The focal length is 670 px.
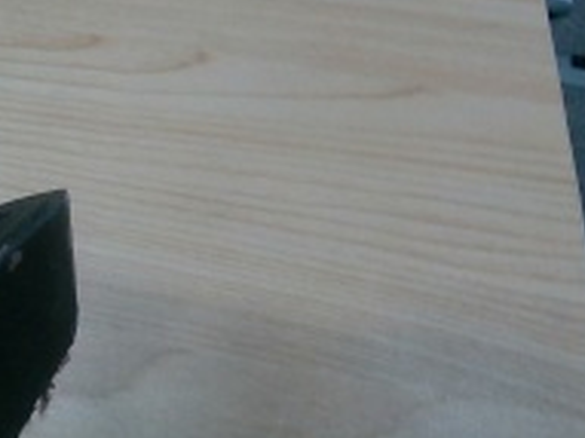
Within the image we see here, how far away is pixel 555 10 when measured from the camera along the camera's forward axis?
122.7 cm

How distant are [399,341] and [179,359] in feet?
0.157

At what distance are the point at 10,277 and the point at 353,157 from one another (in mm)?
118

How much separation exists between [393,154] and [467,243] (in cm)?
3.3

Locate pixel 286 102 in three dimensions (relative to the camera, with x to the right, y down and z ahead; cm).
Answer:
(-0.2, -3.4, 19.3)

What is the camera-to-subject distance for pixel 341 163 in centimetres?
17.9

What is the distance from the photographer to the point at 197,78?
196 mm

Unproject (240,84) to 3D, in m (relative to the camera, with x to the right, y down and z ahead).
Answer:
(-0.015, -0.040, 0.195)

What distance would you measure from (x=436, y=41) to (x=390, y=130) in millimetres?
47

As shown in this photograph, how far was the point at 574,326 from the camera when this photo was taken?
153 mm

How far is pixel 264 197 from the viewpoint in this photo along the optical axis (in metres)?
0.169

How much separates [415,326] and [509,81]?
0.097 metres

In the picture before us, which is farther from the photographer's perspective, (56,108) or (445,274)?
(56,108)

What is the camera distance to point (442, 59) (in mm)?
211

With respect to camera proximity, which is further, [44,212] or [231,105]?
[231,105]

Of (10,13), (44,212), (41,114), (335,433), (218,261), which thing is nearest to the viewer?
(44,212)

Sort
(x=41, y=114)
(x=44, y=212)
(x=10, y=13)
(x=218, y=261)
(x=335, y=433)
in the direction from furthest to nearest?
(x=10, y=13) → (x=41, y=114) → (x=218, y=261) → (x=335, y=433) → (x=44, y=212)

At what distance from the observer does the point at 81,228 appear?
0.159 meters

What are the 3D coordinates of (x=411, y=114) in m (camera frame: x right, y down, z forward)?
(0.035, -0.030, 0.194)

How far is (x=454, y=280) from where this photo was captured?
159mm

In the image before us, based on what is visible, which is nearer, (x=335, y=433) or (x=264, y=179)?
(x=335, y=433)

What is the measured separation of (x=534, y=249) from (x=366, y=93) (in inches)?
2.62

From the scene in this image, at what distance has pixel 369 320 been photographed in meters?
0.150
